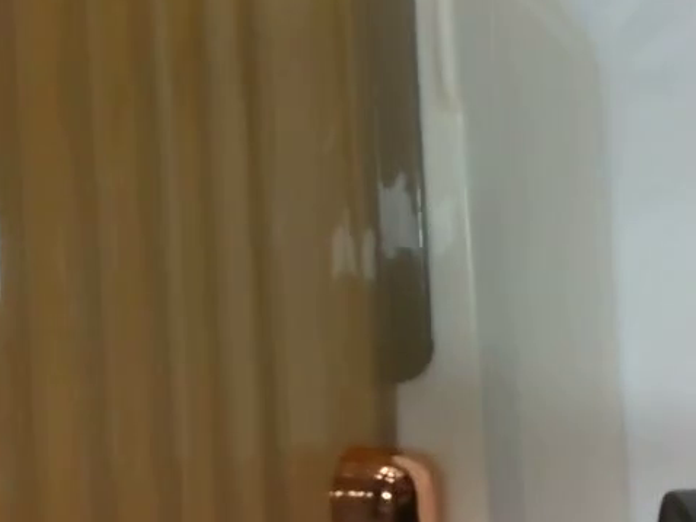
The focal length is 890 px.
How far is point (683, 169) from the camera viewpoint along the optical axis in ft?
0.795

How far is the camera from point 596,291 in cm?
24.3

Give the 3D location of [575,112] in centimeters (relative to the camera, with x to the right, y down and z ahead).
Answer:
(6.3, -4.1, 24.8)

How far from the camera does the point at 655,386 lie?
0.242 meters

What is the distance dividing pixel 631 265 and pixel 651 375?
3.1 centimetres

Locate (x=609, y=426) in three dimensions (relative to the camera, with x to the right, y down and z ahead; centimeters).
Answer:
(7.1, 4.5, 23.8)

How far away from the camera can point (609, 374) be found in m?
0.244

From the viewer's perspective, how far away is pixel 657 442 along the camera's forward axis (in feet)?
0.791

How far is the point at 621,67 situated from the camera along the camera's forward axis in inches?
9.99

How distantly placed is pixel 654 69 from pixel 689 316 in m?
0.069

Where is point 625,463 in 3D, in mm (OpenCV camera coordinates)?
(76, 56, 243)

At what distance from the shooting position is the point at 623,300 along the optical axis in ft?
0.818

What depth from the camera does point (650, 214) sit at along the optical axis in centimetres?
24.6

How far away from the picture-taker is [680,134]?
24.3 cm
